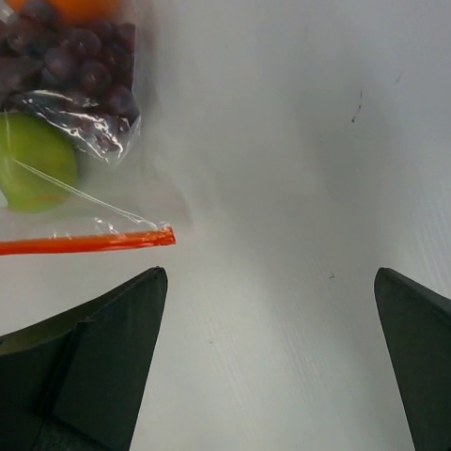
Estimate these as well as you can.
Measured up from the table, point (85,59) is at 2.1 in.
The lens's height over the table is 11.6 in.
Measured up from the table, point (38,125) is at 2.2 in.
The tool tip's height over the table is 5.9 in.
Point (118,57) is 1.5 in above the table.
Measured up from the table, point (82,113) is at 1.9 in.
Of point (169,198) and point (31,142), point (31,142) is higher.
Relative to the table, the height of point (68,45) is 2.3 in.
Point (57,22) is 2.3 in above the table.
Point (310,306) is 0.0 in above the table.
